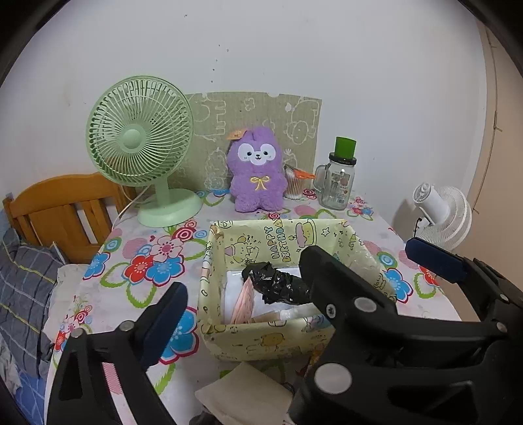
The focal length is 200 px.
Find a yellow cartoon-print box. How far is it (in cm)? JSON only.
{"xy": [261, 340], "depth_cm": 15.2}
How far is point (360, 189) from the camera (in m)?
0.653
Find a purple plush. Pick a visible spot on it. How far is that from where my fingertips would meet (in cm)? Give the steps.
Where the fingertips would meet: pixel (263, 281), depth ~ 13.1 cm
Purple plush: pixel (257, 170), depth ~ 44.8 cm
Ahead = object depth - fingertip depth = 44.8 - 13.1 = 31.7 cm
Right of the fingertips ~ -1.5 cm
Down from the fingertips ~ -16.8 cm
Distance = sqrt(ahead**2 + right**2 + down**2) = sqrt(31.7**2 + (-1.5)**2 + (-16.8)**2) = 35.9 cm
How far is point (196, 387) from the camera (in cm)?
16.5
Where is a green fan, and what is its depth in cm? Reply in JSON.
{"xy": [141, 154], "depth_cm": 28.4}
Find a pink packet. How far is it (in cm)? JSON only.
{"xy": [244, 302], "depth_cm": 22.3}
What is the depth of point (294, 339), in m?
0.161
